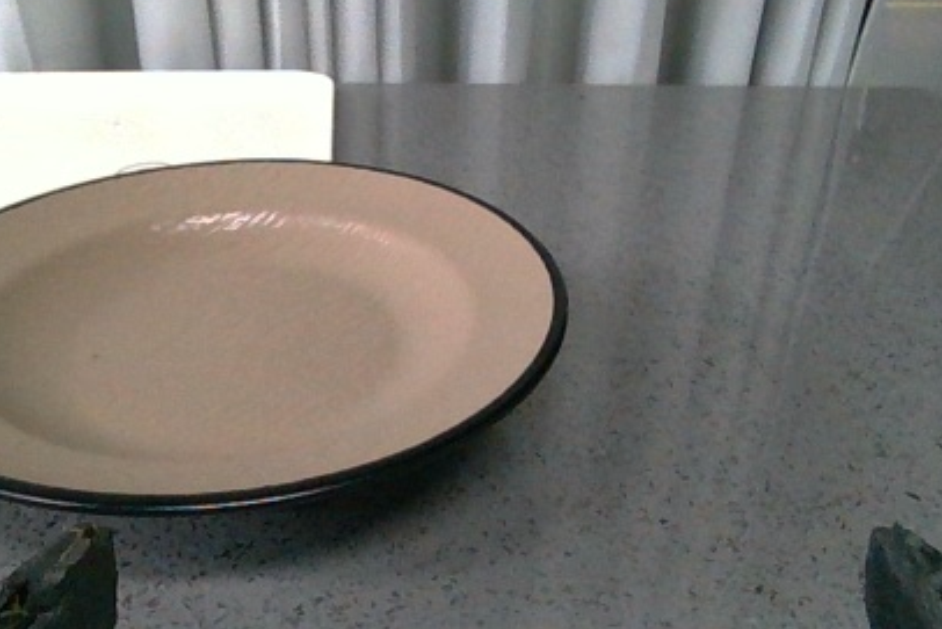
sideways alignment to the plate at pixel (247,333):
6.3cm to the left.
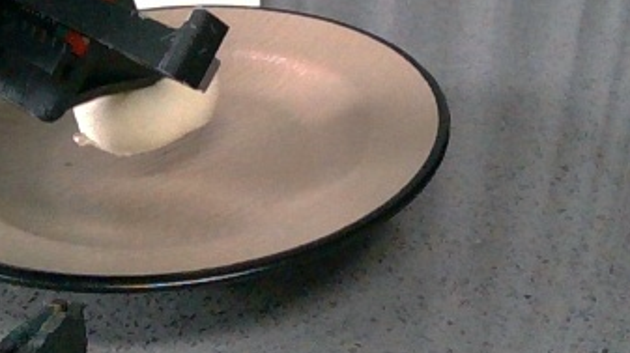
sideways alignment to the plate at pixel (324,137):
0.3cm to the left.
